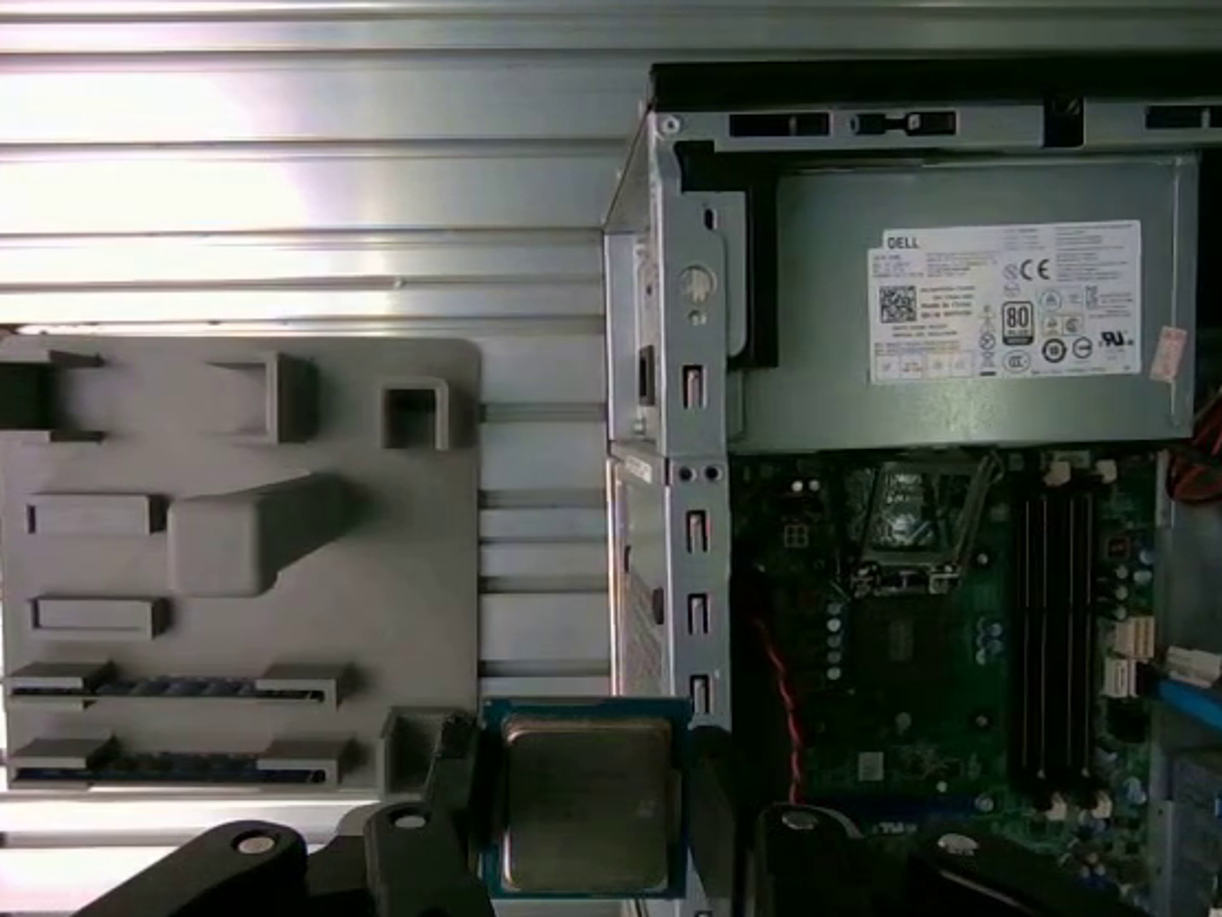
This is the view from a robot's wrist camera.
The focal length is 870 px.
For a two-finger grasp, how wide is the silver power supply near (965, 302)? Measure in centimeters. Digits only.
7.8
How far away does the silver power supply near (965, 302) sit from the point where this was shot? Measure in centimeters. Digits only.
24.1
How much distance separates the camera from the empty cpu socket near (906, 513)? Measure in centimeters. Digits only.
38.4
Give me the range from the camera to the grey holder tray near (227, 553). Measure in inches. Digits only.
10.1
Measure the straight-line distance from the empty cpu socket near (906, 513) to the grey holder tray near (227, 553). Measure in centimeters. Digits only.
28.3
